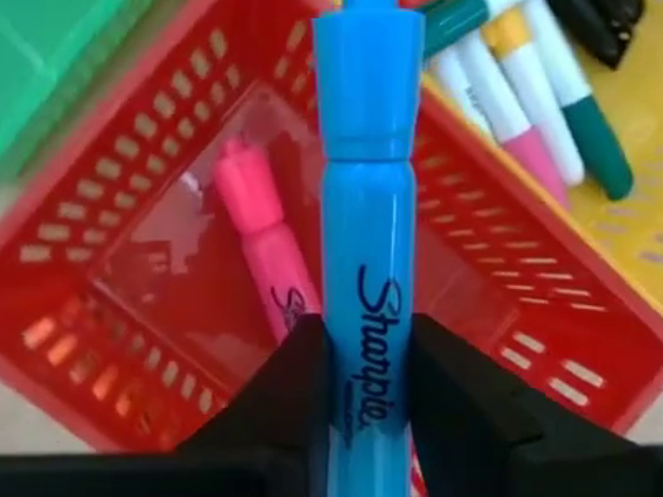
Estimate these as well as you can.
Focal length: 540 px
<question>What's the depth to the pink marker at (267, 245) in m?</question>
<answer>0.17 m</answer>
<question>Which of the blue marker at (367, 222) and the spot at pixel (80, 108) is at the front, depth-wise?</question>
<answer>the blue marker at (367, 222)</answer>
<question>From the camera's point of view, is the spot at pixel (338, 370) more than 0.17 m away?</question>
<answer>no</answer>
